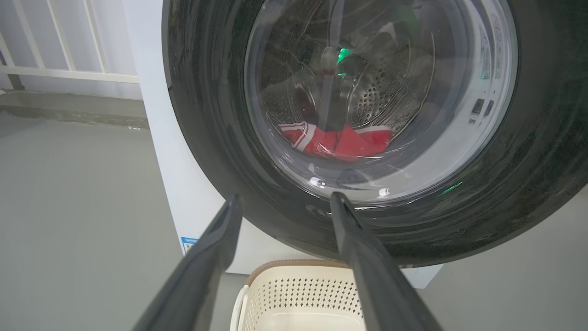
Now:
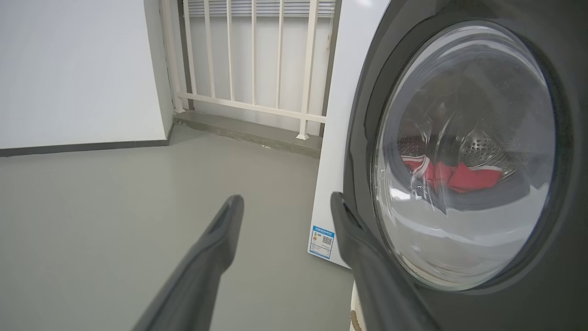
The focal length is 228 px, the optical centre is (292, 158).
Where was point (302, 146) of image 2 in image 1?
hidden
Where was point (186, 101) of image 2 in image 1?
[6, 78]
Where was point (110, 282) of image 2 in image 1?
out of view
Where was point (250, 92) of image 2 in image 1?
[95, 57]
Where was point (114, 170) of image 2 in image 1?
out of view
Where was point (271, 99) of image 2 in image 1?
[129, 64]
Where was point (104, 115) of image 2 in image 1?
out of view
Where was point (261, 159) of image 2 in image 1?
[128, 147]
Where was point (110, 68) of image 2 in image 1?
out of view
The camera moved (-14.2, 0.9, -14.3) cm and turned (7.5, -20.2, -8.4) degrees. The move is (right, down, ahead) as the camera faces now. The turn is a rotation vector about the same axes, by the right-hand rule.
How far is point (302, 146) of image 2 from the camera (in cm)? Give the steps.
In image 1: hidden, so can't triangulate
Depth ≈ 125.5 cm
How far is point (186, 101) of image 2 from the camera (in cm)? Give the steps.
In image 1: (6, 78)
Lens distortion: too large to triangulate
Depth ≈ 155.1 cm
